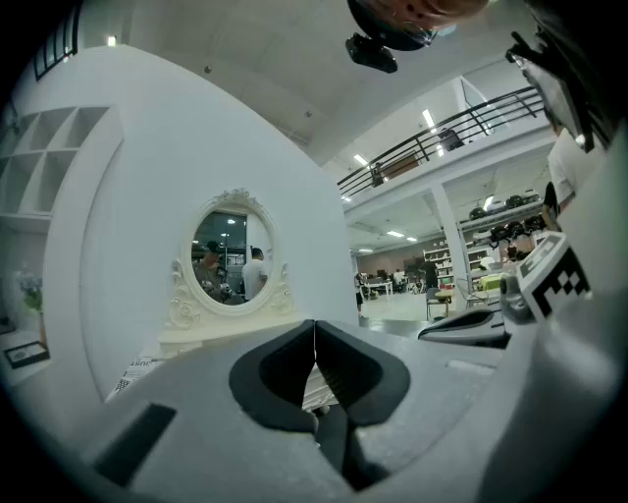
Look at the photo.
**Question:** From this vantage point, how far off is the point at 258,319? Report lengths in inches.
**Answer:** ~28.8 in

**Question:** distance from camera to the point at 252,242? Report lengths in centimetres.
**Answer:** ~85.5 cm

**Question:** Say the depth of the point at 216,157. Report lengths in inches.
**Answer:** ~29.0 in

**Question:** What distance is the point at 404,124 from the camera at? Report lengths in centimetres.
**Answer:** ~318.7 cm

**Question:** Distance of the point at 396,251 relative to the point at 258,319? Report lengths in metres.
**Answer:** ~6.424 m

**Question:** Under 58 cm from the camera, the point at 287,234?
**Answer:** no

